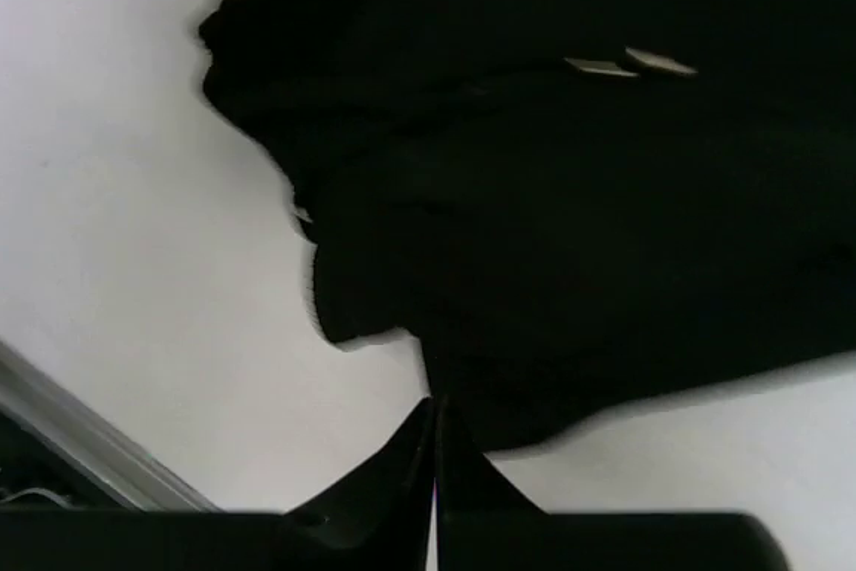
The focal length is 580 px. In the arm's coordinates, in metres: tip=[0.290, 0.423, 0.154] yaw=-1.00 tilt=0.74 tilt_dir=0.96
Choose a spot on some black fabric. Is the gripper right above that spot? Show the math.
Black fabric: pixel (587, 241)
Going straight down, the gripper lands at: (532, 328)
Offset right in the image ≈ 0.022 m
Offset up in the image ≈ 0.038 m
Image right, in the arm's axes = (cos(yaw), sin(yaw)) = (cos(-1.00), sin(-1.00)) = (0.540, -0.841)
Image up, in the arm's axes = (-sin(yaw), cos(yaw)) = (0.841, 0.540)
Move = offset right · image right + offset up · image up = 0.022 · (0.540, -0.841) + 0.038 · (0.841, 0.540) = (0.044, 0.002) m
Target = tip + move = (0.290, 0.423) + (0.044, 0.002) = (0.334, 0.425) m
Length of the move = √(0.044² + 0.002²) = 0.044 m
Lined up (within 0.02 m)? 0.044 ≥ 0.02, so no
